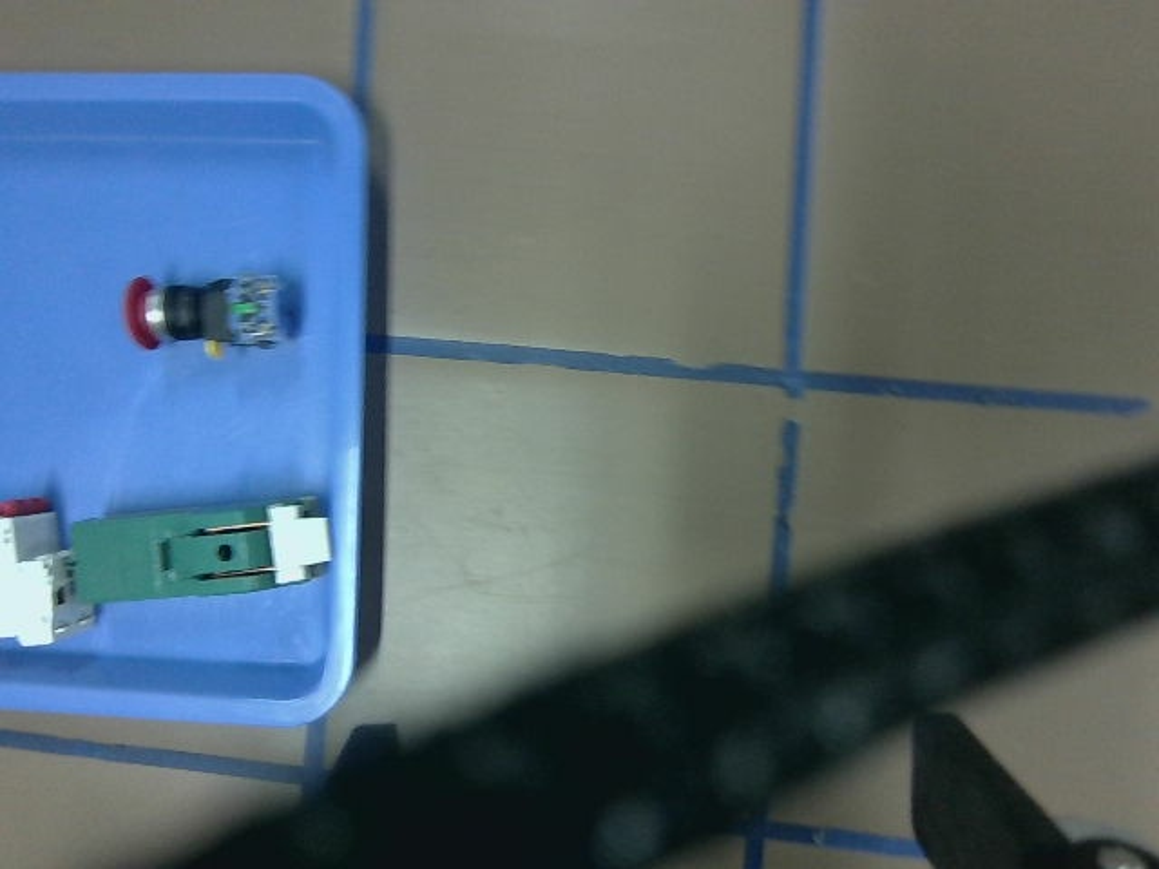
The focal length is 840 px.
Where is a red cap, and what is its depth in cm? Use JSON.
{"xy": [138, 288], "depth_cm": 43.5}
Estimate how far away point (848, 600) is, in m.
0.443
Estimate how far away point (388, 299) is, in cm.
45.2
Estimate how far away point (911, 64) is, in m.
0.440
